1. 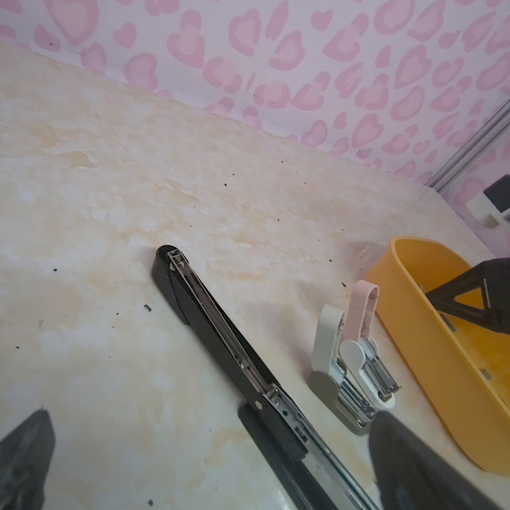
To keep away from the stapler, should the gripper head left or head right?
Left.
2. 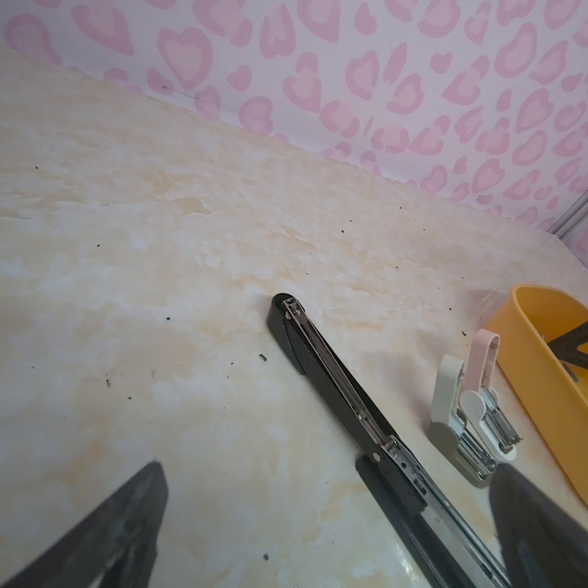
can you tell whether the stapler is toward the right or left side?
Right.
